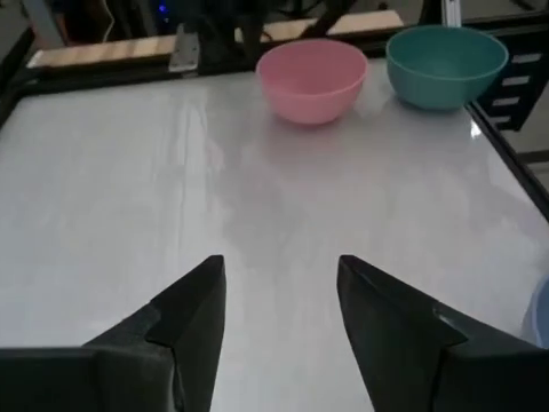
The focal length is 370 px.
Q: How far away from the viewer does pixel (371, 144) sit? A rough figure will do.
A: About 50 centimetres from the camera.
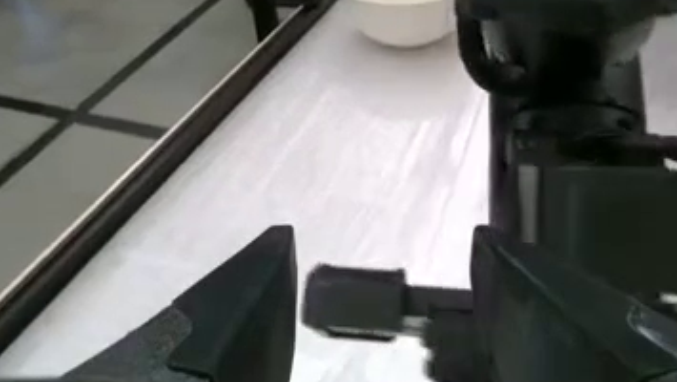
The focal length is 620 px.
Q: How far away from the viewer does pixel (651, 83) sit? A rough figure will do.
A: About 59 centimetres from the camera.
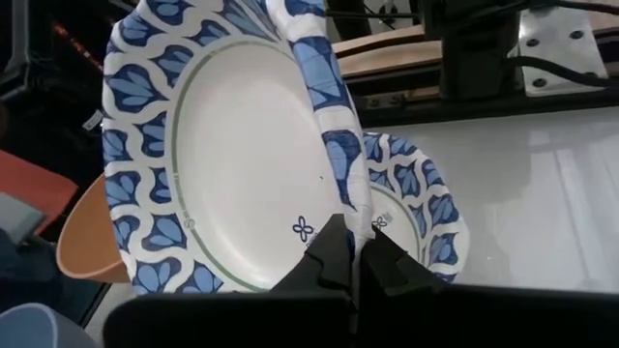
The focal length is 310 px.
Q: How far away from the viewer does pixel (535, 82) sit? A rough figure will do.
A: About 24 centimetres from the camera.
